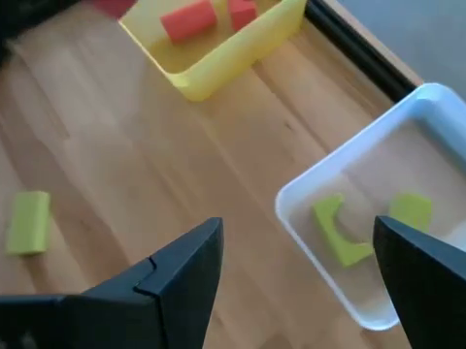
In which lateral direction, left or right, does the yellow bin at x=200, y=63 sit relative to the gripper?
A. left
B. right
A. left
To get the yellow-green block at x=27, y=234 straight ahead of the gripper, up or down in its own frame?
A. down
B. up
A. down
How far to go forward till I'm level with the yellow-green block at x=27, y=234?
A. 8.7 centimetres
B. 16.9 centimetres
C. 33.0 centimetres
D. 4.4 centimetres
B. 16.9 centimetres
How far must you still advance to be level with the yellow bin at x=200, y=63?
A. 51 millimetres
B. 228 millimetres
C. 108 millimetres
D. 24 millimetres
B. 228 millimetres
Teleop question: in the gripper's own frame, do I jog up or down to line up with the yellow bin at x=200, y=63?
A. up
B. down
A. up
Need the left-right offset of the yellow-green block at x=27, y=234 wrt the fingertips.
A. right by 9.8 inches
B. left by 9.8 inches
B. left by 9.8 inches
